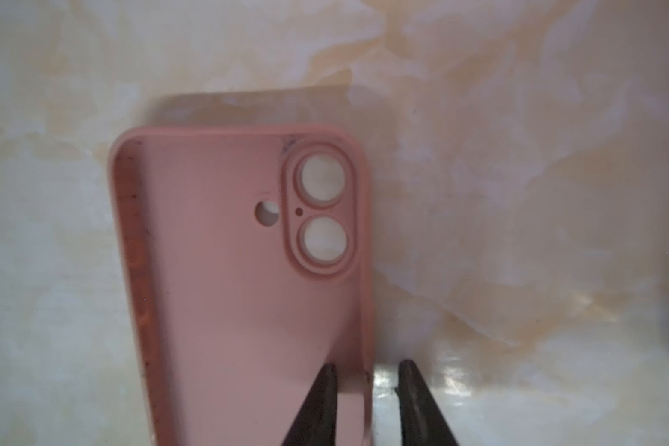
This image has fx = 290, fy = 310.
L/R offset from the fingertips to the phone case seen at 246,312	0.04 m to the left
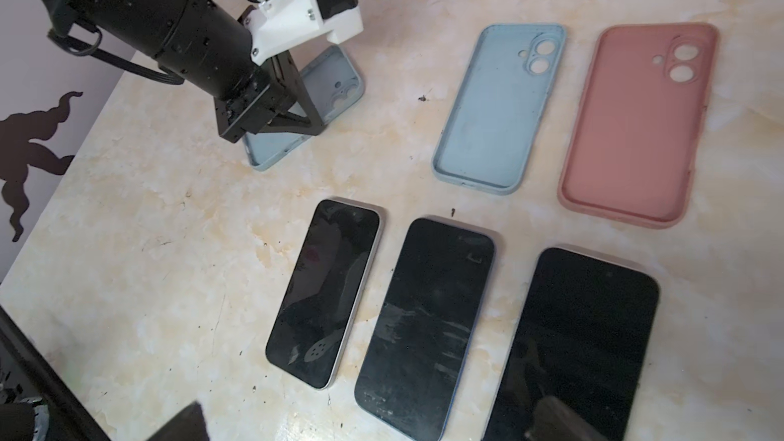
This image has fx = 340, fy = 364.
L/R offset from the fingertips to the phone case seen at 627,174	0.18 m to the right
